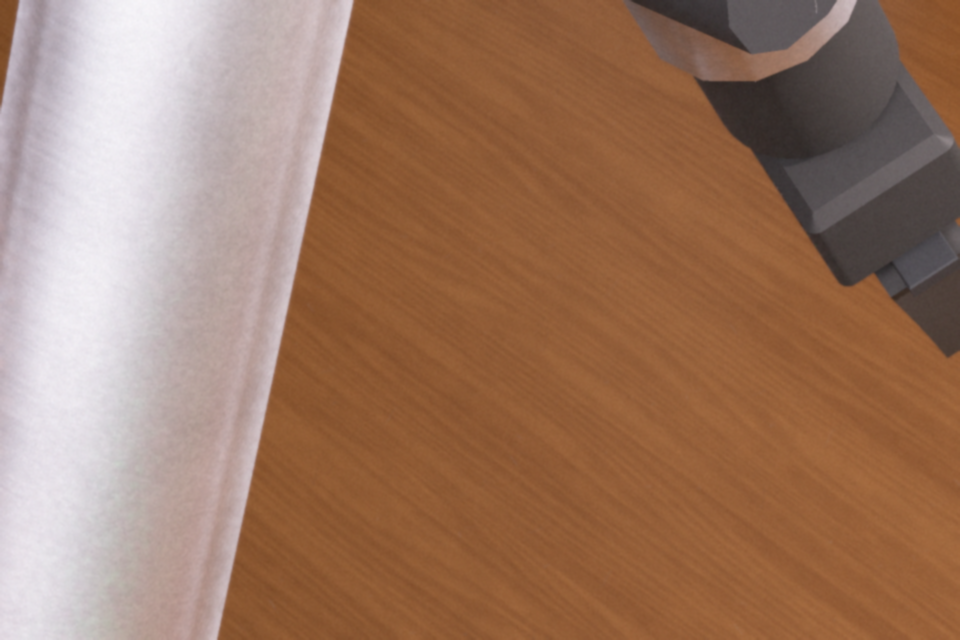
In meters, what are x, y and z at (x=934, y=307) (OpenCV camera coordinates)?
(0.126, -0.003, 0.985)

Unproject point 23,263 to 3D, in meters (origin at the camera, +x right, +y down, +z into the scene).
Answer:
(-0.085, -0.011, 0.664)

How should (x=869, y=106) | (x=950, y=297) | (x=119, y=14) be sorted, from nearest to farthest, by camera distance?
1. (x=119, y=14)
2. (x=869, y=106)
3. (x=950, y=297)

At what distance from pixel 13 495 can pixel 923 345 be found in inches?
73.05

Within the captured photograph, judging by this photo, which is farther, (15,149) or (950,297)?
(950,297)

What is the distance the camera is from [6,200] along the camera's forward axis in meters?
0.67

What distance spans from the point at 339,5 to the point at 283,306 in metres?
0.06

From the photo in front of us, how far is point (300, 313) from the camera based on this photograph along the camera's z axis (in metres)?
2.50

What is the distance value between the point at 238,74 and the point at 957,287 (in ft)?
1.26

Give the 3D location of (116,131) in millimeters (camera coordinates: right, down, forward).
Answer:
(-66, -34, 645)

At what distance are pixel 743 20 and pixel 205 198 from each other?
0.20m

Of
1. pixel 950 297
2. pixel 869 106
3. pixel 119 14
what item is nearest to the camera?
pixel 119 14

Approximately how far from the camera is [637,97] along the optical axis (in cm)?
270.5

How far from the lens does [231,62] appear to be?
64.0 centimetres

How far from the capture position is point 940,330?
1.01 m

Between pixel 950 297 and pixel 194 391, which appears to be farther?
pixel 950 297

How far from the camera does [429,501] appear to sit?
235.4 cm

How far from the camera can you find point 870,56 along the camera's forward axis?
90.6 centimetres

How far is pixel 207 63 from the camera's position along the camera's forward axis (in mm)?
639

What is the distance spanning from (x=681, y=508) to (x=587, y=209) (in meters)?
0.32

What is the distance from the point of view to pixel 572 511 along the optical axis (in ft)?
7.71

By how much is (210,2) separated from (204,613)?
135 mm

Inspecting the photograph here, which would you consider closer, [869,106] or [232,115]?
[232,115]
